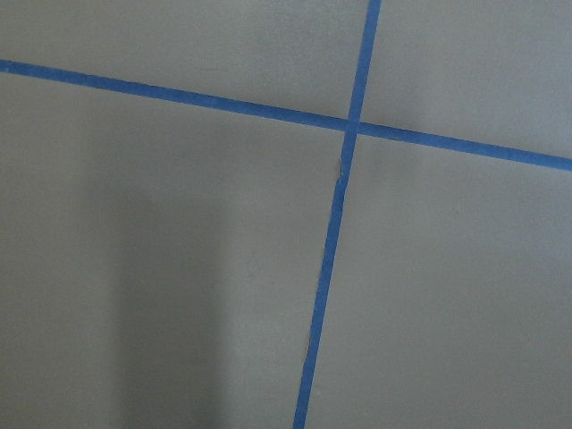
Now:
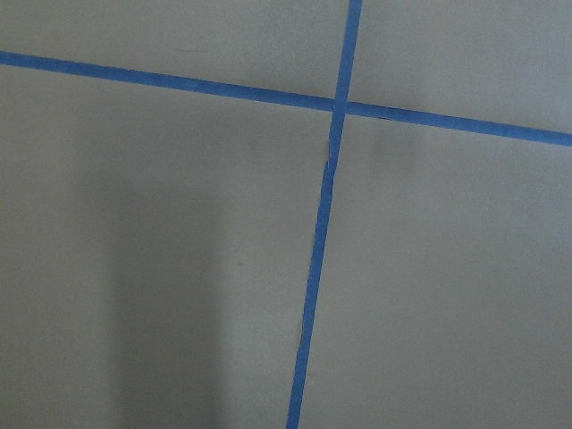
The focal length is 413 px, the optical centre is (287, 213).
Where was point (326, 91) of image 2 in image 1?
[340, 112]
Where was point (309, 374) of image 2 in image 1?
[315, 385]
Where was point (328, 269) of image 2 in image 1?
[336, 283]
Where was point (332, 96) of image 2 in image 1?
[346, 116]
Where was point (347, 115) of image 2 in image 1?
[359, 135]
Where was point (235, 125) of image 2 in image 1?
[251, 141]
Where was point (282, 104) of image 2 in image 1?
[297, 122]
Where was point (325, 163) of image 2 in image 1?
[337, 180]
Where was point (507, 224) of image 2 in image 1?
[509, 244]
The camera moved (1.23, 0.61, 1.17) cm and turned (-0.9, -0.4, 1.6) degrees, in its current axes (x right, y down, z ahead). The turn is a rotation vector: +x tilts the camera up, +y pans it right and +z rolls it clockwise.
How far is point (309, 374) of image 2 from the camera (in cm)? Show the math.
In image 1: (315, 385)
Lens distortion: small
Corrected for the turn = (315, 385) rotated by (0.9, 0.4, -1.6) degrees = (322, 377)
Parallax in x = 322 - 309 = 13 px
Pixels from centre = 322 - 287 = 35 px
Depth = (focal length × move right - pixels from centre × move ahead) / parallax = (413 × 1.23 - 35 × 1.17) / 13 = (507.99 - 40.95) / 13 = 467.04 / 13 = 35.9 cm
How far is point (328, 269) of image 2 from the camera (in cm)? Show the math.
In image 1: (336, 283)
Lens distortion: small
Corrected for the turn = (336, 283) rotated by (0.9, 0.4, -1.6) degrees = (341, 275)
Parallax in x = 341 - 328 = 13 px
Pixels from centre = 341 - 287 = 54 px
Depth = (focal length × move right - pixels from centre × move ahead) / parallax = (413 × 1.23 - 54 × 1.17) / 13 = (507.99 - 63.18) / 13 = 444.81 / 13 = 34.2 cm
